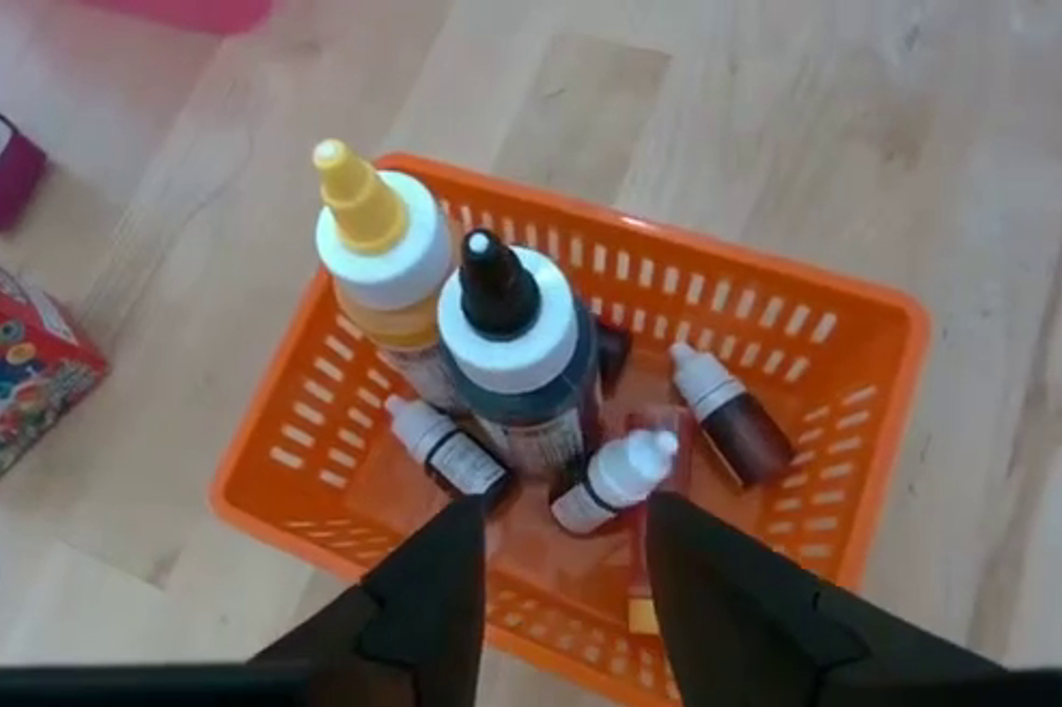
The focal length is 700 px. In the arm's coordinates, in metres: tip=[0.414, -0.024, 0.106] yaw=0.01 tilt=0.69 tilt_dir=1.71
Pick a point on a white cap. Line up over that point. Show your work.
White cap: at (632, 464)
Going straight down, the gripper lands at: (571, 575)
Error right in the image ≈ 0.017 m
Error up in the image ≈ 0.025 m
Image right, in the arm's axes = (cos(yaw), sin(yaw)) = (cos(0.01), sin(0.01)) = (1.000, 0.010)
Image up, in the arm's axes = (-sin(yaw), cos(yaw)) = (-0.010, 1.000)
Move = error right * image right + error up * image up = 0.017 * (1.000, 0.010) + 0.025 * (-0.010, 1.000) = (0.017, 0.025) m
New position = tip + move = (0.414, -0.024) + (0.017, 0.025) = (0.431, 0.001) m
Distance to move = sqrt(0.017^2 + 0.025^2) = 0.030 m
Lined up to begin with (within 0.02 m)? 0.030 >= 0.02, so no
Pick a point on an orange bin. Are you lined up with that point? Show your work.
Orange bin: at (819, 335)
Going straight down, the gripper lands at: (571, 575)
Error right in the image ≈ 0.071 m
Error up in the image ≈ 0.061 m
Image right, in the arm's axes = (cos(yaw), sin(yaw)) = (cos(0.01), sin(0.01)) = (1.000, 0.010)
Image up, in the arm's axes = (-sin(yaw), cos(yaw)) = (-0.010, 1.000)
Move = error right * image right + error up * image up = 0.071 * (1.000, 0.010) + 0.061 * (-0.010, 1.000) = (0.070, 0.062) m
New position = tip + move = (0.414, -0.024) + (0.070, 0.062) = (0.484, 0.038) m
Distance to move = sqrt(0.070^2 + 0.062^2) = 0.094 m
Lined up (within 0.02 m)? 0.094 >= 0.02, so no
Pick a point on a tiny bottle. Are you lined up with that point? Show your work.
Tiny bottle: at (746, 438)
Going straight down, the gripper lands at: (571, 575)
Error right in the image ≈ 0.051 m
Error up in the image ≈ 0.036 m
Image right, in the arm's axes = (cos(yaw), sin(yaw)) = (cos(0.01), sin(0.01)) = (1.000, 0.010)
Image up, in the arm's axes = (-sin(yaw), cos(yaw)) = (-0.010, 1.000)
Move = error right * image right + error up * image up = 0.051 * (1.000, 0.010) + 0.036 * (-0.010, 1.000) = (0.051, 0.037) m
New position = tip + move = (0.414, -0.024) + (0.051, 0.037) = (0.465, 0.013) m
Distance to move = sqrt(0.051^2 + 0.037^2) = 0.063 m
Lined up (within 0.02 m)? 0.063 >= 0.02, so no
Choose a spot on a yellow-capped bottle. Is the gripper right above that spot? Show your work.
Yellow-capped bottle: at (384, 240)
Going straight down, the gripper lands at: (571, 575)
Error right in the image ≈ -0.034 m
Error up in the image ≈ 0.058 m
Image right, in the arm's axes = (cos(yaw), sin(yaw)) = (cos(0.01), sin(0.01)) = (1.000, 0.010)
Image up, in the arm's axes = (-sin(yaw), cos(yaw)) = (-0.010, 1.000)
Move = error right * image right + error up * image up = -0.034 * (1.000, 0.010) + 0.058 * (-0.010, 1.000) = (-0.035, 0.058) m
New position = tip + move = (0.414, -0.024) + (-0.035, 0.058) = (0.379, 0.034) m
Distance to move = sqrt((-0.035)^2 + 0.058^2) = 0.068 m
Lined up (within 0.02 m)? 0.068 >= 0.02, so no
